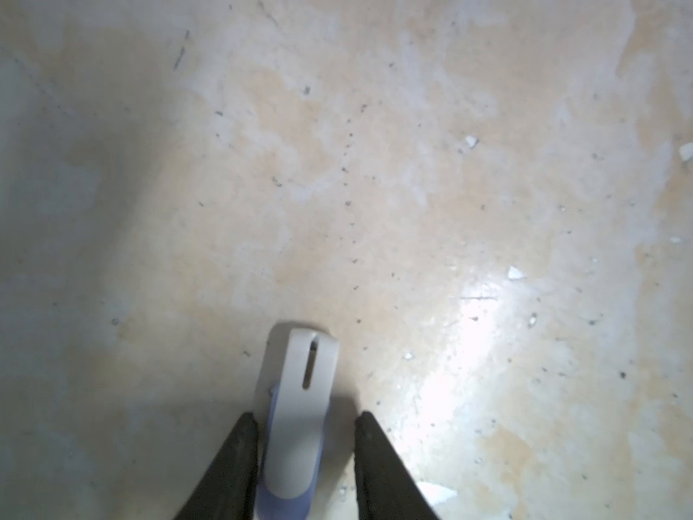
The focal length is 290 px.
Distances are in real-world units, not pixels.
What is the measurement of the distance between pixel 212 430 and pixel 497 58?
143 mm

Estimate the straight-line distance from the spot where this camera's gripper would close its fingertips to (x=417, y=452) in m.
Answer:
0.04

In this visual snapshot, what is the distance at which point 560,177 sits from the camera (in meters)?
0.10

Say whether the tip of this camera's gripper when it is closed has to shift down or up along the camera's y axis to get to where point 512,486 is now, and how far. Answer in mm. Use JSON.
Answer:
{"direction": "down", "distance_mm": 21}

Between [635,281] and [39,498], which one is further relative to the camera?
[635,281]

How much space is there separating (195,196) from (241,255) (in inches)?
0.87

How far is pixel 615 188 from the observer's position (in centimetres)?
10.7

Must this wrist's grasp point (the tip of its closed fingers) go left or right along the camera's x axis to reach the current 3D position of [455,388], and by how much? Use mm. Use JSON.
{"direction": "right", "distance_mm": 46}

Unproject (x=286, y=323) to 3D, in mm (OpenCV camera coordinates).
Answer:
(-19, 19, 91)

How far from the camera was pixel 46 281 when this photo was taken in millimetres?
79

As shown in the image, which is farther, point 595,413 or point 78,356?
point 595,413

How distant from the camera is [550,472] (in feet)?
0.35

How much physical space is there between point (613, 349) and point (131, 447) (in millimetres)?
161

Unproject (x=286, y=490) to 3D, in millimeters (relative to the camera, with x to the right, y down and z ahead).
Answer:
(-17, 60, 80)

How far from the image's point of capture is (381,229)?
3.74 inches

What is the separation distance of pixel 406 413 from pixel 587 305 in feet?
0.23

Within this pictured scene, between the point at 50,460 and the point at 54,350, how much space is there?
33mm

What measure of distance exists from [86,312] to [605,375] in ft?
0.56

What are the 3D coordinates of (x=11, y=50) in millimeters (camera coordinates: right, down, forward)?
(-101, -59, 76)

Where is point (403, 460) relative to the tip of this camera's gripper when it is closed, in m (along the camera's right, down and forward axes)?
(0.029, 0.011, 0.004)

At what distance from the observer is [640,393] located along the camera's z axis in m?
0.11

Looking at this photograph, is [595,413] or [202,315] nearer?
[202,315]

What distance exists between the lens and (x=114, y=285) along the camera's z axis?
0.08 m

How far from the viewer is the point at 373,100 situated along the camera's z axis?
0.306ft

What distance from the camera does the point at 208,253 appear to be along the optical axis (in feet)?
0.28
